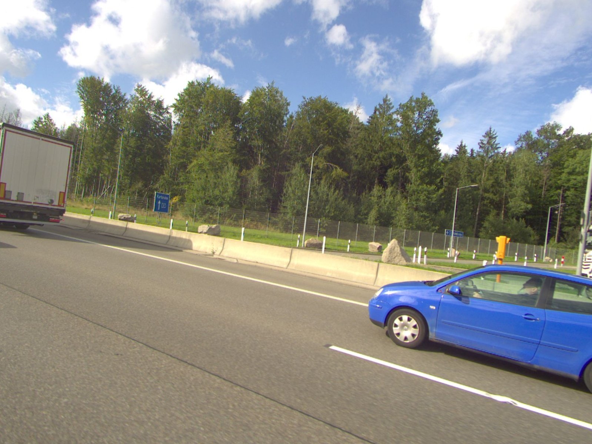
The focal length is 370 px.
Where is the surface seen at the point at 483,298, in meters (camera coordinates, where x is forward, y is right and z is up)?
(5.10, 2.61, -1.03)

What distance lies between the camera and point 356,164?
70.6 metres

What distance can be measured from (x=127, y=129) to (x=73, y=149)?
61627 millimetres

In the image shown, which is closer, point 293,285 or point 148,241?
point 293,285

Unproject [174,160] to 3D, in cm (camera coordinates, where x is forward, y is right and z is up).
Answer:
(6446, -2143, 1040)

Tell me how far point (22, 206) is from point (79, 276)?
8.06m

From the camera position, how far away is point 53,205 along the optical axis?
549 inches

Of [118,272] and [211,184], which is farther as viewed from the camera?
[211,184]

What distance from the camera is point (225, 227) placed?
42.0m

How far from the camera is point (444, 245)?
58801 mm

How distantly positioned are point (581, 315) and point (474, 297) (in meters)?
1.20

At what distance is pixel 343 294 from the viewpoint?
32.3 ft

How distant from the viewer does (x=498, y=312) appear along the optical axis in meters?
4.94

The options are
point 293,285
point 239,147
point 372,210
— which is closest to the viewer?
point 293,285

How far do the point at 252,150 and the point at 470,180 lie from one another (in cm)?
4565

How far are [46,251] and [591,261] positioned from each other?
2546 centimetres

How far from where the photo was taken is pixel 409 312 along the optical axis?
18.5 ft

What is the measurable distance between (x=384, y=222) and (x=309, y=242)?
79.4ft

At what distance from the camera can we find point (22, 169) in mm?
13153

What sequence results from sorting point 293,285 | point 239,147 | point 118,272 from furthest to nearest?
point 239,147 → point 293,285 → point 118,272

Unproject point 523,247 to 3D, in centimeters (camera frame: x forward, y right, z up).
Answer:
(6774, 4200, -461)

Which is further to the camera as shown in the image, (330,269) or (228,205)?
(228,205)

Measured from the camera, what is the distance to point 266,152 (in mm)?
59750
